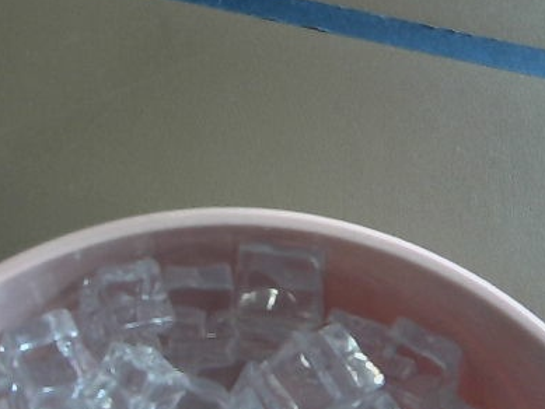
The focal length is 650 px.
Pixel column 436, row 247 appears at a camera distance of 24 cm.
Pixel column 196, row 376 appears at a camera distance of 18 cm.
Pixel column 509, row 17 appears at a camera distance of 23 cm.
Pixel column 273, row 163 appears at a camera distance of 23 cm.
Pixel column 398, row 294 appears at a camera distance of 18 cm.
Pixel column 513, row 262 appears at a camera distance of 24 cm.
